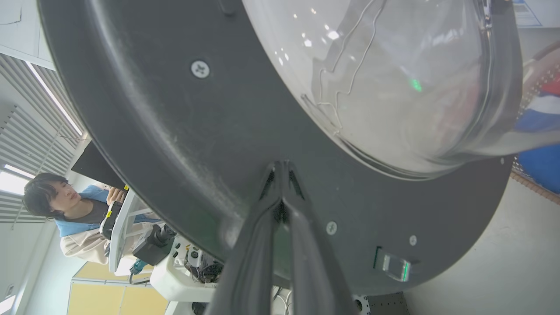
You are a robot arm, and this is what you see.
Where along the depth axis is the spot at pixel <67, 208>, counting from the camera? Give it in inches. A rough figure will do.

I'd say 47 in.

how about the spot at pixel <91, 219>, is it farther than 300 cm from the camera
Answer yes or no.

No.

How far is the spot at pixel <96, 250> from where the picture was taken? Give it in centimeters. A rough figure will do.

129 cm or so.

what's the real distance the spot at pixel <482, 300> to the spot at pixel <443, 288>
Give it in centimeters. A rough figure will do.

Somewhere around 8 cm.

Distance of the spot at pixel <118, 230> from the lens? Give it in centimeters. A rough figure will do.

I'd say 108 cm.

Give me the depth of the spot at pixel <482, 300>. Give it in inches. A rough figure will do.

Looks like 16 in.

